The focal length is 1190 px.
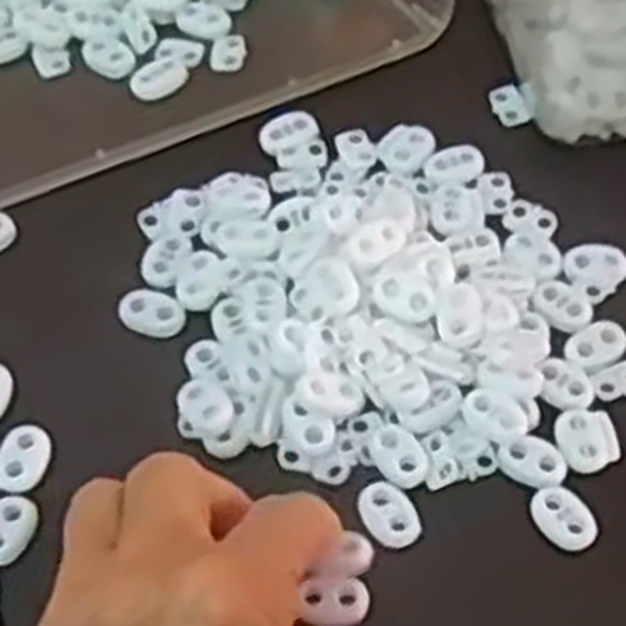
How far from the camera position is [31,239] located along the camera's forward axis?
43.5cm

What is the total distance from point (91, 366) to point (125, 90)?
12.3 centimetres

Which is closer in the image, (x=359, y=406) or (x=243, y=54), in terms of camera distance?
(x=359, y=406)

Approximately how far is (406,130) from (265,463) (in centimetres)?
14.8

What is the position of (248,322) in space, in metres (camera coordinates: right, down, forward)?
(-0.021, 0.003, 0.402)

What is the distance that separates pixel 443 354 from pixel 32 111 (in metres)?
0.190

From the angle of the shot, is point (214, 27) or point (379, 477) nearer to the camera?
point (379, 477)

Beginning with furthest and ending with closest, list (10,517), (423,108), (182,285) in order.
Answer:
(423,108), (182,285), (10,517)

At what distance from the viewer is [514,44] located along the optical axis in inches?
18.34

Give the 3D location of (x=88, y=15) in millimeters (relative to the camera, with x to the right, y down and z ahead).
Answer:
(-87, -116, 491)

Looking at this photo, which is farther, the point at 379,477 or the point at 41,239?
the point at 41,239

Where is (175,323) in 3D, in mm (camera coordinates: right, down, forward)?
(-46, 4, 409)

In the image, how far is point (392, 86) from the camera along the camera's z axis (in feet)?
1.545

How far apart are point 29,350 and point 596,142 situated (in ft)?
0.724

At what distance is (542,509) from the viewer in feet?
1.188

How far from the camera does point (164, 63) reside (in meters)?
0.477

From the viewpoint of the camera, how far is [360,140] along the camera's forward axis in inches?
17.89

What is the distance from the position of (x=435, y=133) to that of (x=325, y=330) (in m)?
0.109

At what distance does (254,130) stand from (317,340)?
0.112 meters

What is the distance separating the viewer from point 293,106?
0.467 m

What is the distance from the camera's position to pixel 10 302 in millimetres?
420

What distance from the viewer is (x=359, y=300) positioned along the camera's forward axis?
0.396 meters

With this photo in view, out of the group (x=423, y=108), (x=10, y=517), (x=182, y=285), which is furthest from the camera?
(x=423, y=108)
